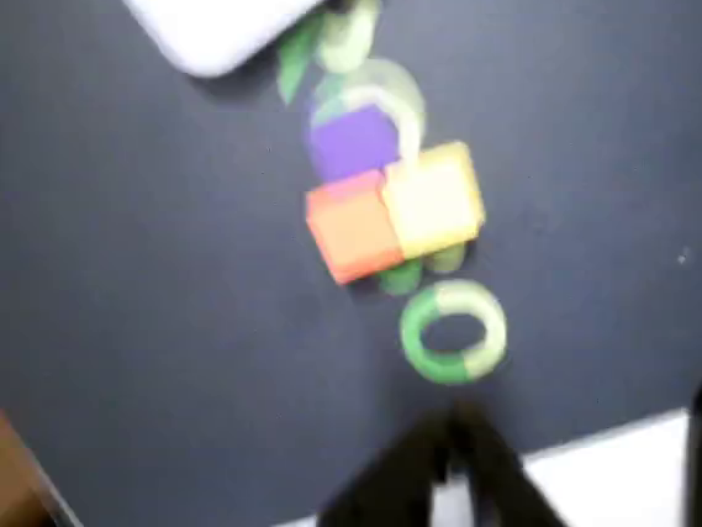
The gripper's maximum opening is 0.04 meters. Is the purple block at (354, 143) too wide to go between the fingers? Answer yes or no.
No.
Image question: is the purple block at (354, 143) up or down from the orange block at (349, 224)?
Up.
